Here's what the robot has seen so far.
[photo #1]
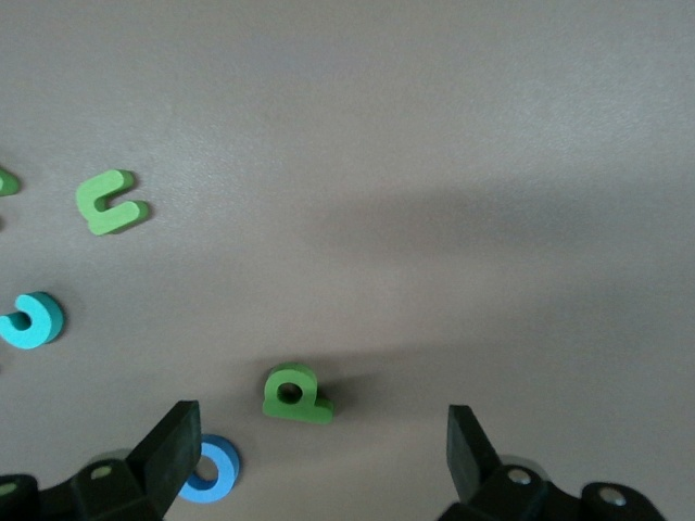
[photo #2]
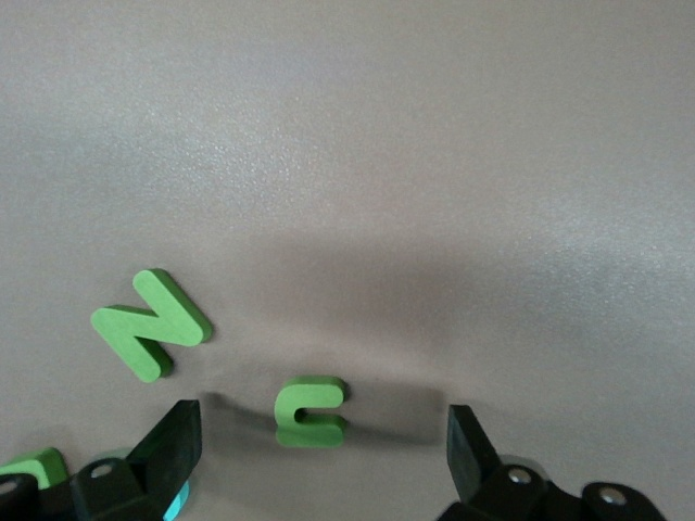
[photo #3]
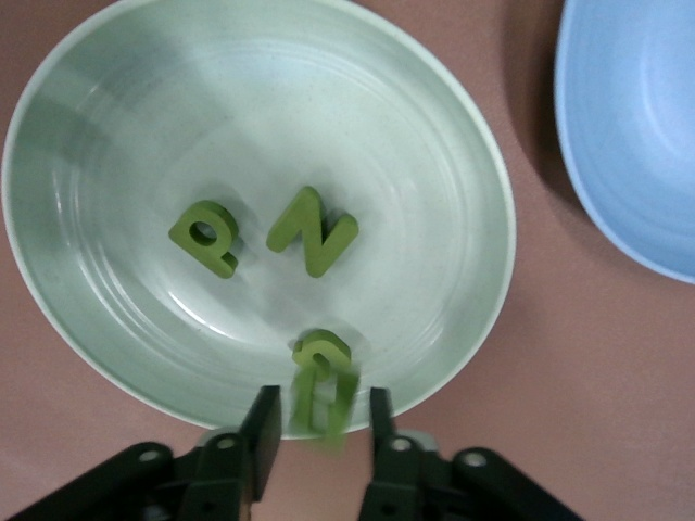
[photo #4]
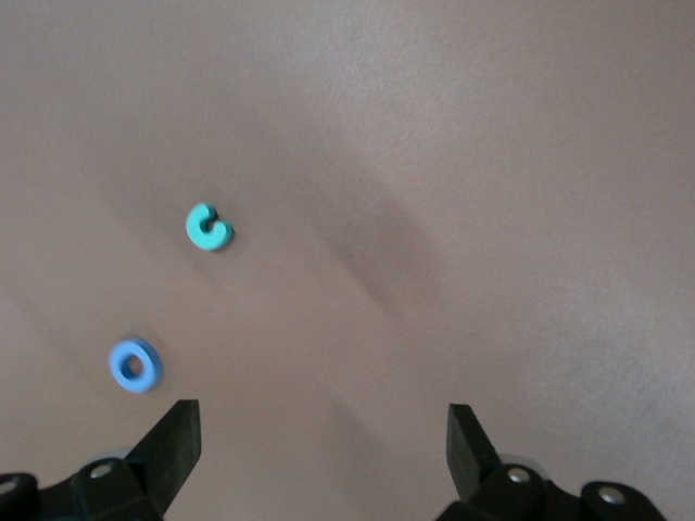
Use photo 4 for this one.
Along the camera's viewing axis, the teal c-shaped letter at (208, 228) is 24.2 cm out.
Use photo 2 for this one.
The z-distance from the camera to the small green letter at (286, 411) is 14.6 cm.
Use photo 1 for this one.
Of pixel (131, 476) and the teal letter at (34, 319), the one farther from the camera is the teal letter at (34, 319).
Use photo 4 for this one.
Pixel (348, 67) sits 21.3 cm from the camera.
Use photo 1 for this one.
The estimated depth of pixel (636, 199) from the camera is 18.7 cm.
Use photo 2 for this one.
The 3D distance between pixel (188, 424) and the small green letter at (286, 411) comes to 3.4 cm.
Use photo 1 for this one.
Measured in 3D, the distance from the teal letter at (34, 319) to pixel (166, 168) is 9.0 cm.
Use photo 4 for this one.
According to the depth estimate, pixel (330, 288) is 23.3 cm from the camera.
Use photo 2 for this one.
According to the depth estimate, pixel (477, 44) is 13.8 cm from the camera.
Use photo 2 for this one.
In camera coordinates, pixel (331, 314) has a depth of 15.0 cm.
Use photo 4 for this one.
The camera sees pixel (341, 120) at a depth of 21.8 cm.
